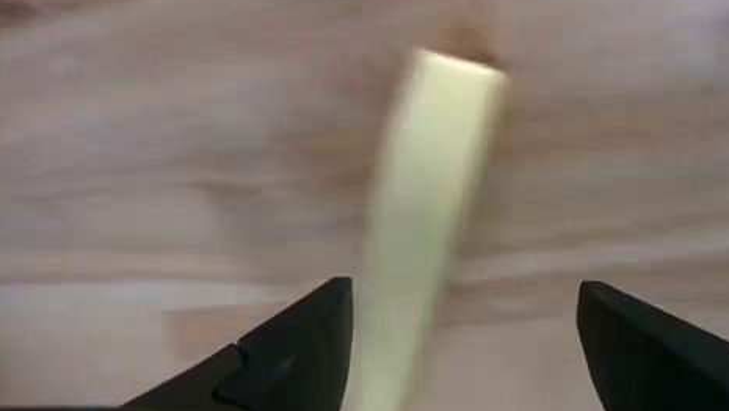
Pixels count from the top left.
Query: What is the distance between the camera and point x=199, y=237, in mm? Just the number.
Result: 137
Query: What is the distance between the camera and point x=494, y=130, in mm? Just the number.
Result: 112
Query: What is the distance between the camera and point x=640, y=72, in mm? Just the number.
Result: 102
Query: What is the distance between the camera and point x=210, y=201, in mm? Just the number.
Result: 133
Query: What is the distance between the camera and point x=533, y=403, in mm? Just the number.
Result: 134
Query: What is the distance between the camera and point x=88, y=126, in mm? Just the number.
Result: 132
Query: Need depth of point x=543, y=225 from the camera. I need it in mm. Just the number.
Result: 117
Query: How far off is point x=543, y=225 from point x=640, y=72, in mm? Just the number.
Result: 39
